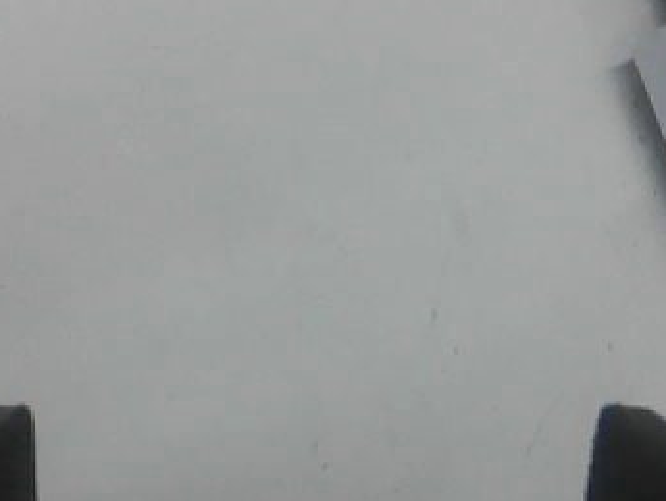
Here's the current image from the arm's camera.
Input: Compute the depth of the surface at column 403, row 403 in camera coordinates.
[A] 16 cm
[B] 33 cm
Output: B
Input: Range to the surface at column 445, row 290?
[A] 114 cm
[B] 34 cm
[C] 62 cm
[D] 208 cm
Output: B
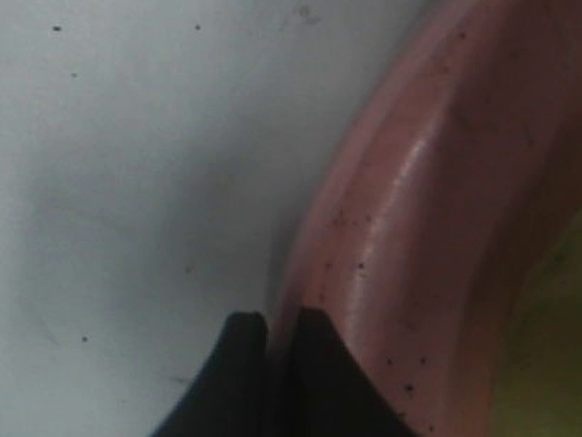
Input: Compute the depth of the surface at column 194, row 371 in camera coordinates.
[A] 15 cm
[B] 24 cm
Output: A
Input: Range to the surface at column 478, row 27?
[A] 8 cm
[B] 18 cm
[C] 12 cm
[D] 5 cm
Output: C
